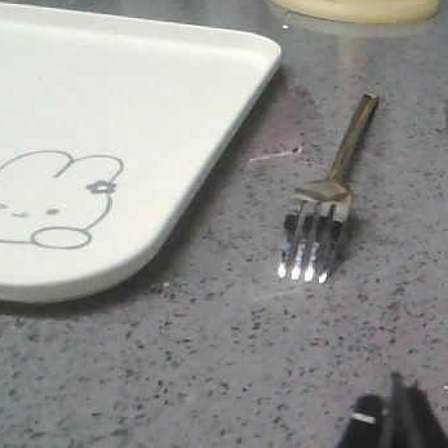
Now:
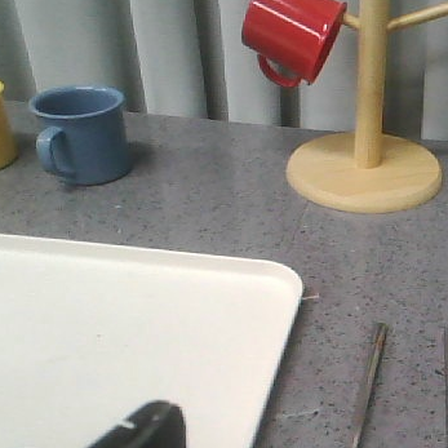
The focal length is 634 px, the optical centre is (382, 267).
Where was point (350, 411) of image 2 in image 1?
[336, 151]
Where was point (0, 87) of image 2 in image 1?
out of view
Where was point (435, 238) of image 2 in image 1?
[433, 43]
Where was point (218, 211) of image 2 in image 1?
[187, 10]
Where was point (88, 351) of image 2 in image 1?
[24, 89]
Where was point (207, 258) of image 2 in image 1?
[170, 28]
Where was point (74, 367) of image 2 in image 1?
[5, 99]
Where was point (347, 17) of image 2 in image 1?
out of view
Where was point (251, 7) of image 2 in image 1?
out of view
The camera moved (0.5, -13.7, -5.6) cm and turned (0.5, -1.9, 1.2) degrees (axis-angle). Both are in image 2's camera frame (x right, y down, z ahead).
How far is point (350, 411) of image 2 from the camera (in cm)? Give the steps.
Match in image 1: (336, 151)
Lens distortion: small
Corrected for the turn = (336, 151) rotated by (-0.5, 1.9, -1.2) degrees = (355, 158)
Shift in y = 158 - 411 = -253 px
Pixels from centre = 158 - 267 = -109 px
Depth = (focal length * move down - pixels from centre * move ahead) / shift = (634 * (-13.7) - (-109) * (-5.6)) / (-253) = (-8685.8 - 610.4) / (-253) = -9296.2 / (-253) = 36.7 cm
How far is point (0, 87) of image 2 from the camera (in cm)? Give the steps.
Match in image 1: out of view, so can't triangulate
Depth ≈ 56.8 cm
